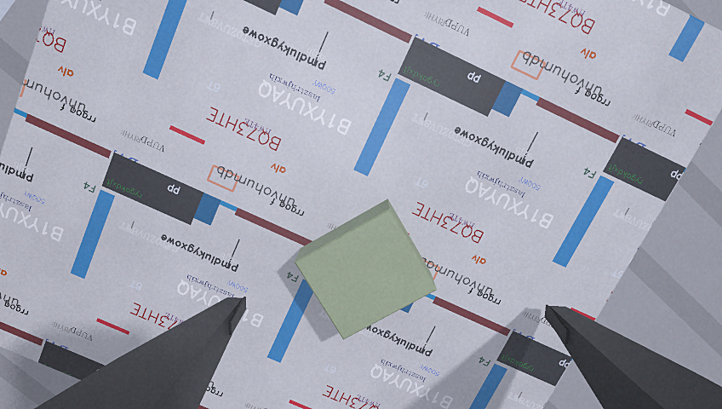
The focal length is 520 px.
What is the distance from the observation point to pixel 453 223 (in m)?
0.174

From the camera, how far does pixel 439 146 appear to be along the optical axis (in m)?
0.169

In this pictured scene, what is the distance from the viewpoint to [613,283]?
0.580ft

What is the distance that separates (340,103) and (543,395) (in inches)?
4.97

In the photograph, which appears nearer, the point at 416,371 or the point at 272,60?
the point at 272,60

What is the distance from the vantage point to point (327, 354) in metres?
0.184

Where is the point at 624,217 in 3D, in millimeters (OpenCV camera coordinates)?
(88, 4, 172)

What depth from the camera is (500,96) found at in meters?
0.165

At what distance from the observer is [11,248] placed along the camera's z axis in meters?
0.178

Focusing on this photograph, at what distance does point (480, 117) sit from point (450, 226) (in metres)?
0.037

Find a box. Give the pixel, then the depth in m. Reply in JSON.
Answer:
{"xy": [317, 132], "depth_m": 0.168}

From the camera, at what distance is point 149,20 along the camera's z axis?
16.2cm

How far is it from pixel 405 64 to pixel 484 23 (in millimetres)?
27

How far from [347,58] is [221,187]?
59 mm

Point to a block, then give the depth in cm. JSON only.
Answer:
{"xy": [365, 269], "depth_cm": 16.0}

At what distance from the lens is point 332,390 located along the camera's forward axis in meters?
0.187

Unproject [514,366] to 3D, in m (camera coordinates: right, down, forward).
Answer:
(0.055, 0.058, 0.184)
